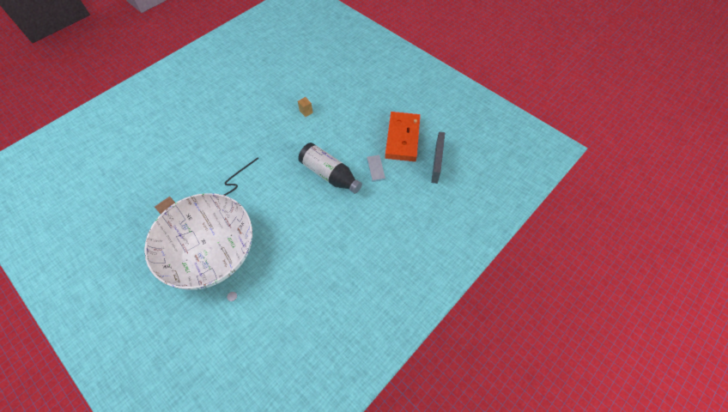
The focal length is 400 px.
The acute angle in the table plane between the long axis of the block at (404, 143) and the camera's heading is 8°.
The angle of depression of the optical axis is 60°.
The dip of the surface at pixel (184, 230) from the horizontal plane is 39°.
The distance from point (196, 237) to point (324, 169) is 0.32 m.
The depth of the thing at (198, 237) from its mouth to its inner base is 0.06 m.
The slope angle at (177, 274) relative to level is 42°.
